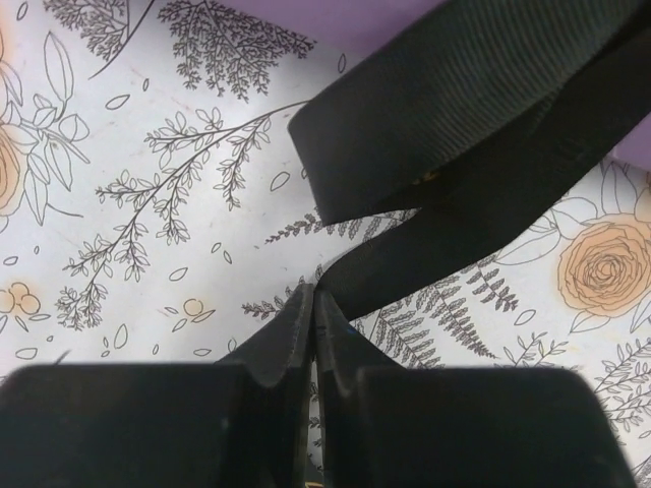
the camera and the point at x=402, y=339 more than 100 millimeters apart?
yes
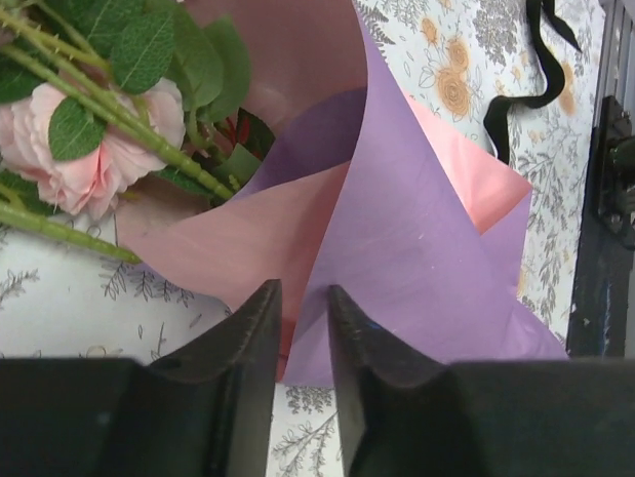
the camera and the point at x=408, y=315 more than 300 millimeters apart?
no
